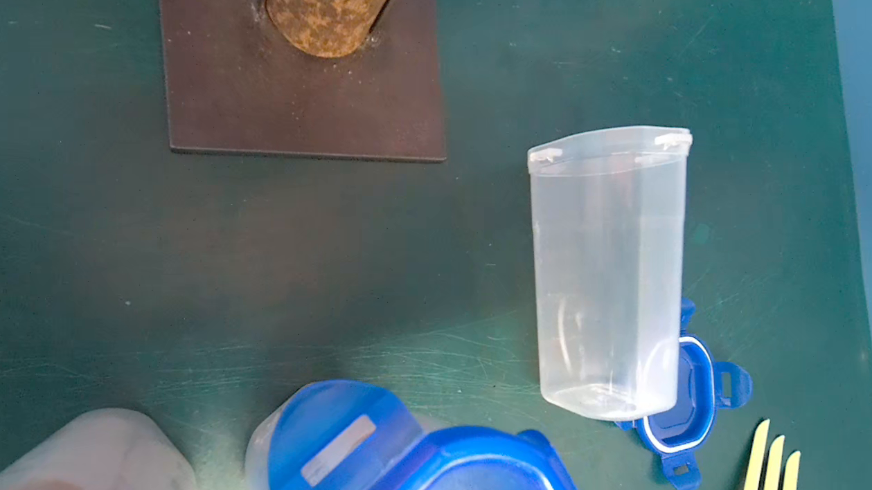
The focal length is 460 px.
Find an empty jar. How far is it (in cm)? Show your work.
Pixel: (606, 268)
Edge pixels: (593, 417), (611, 129)
Size in the image = √((611 − 593)² + (417 − 129)²) = 289 px
True size ≈ 13.4 cm
Distance from the camera = focal length × true size / size in the image = 460 × 13.4 / 289 = 21.3 cm
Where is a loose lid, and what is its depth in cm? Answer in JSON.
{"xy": [692, 398], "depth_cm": 34.4}
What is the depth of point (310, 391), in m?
0.206
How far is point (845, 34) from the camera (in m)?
0.442
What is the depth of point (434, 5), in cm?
26.3
